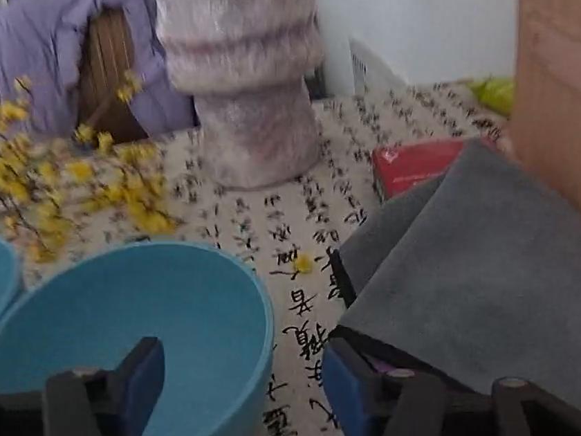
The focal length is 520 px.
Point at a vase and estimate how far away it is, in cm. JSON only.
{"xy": [239, 35], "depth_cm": 36.1}
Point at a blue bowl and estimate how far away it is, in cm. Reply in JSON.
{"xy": [185, 295], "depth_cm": 28.0}
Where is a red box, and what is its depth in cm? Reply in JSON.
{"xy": [397, 167], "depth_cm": 36.5}
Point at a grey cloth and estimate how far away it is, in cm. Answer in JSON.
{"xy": [477, 273], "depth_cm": 22.9}
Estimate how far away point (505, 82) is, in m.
0.480
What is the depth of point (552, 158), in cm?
28.9
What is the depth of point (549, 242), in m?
0.221
